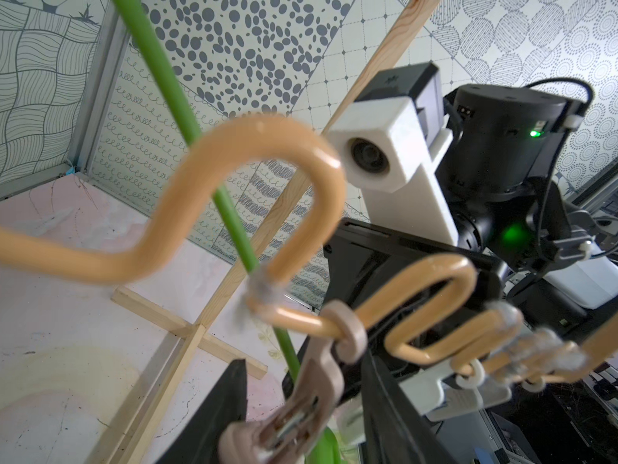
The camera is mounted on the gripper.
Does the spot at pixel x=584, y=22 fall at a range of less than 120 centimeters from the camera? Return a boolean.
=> true
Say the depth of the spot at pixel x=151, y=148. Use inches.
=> I'd estimate 22.7 inches.
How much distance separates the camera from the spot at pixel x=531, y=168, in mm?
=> It's about 181 millimeters away.
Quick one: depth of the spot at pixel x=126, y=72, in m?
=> About 0.512 meters.
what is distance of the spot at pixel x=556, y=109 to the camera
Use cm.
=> 15.2 centimeters or so.
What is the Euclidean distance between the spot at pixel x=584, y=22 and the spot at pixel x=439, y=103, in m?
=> Estimated: 0.648 meters.
